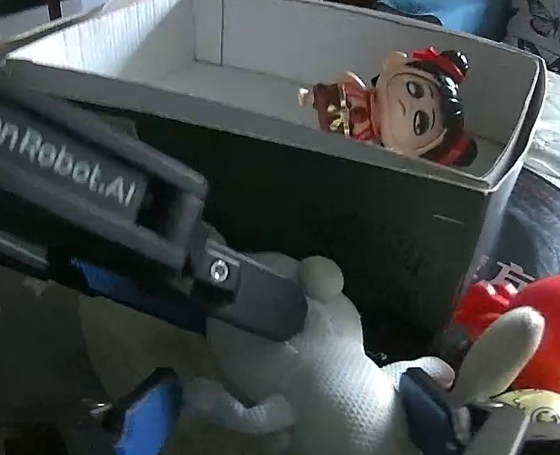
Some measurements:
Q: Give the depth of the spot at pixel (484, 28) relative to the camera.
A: Maybe 1317 mm.
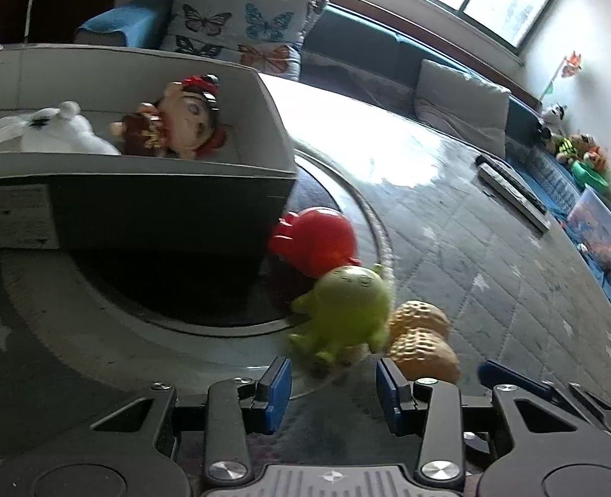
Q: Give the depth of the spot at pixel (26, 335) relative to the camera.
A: Maybe 151 mm.
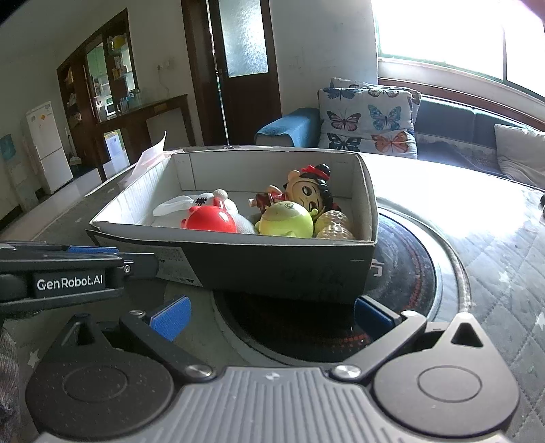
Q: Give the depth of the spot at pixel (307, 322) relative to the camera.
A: Maybe 200 mm.
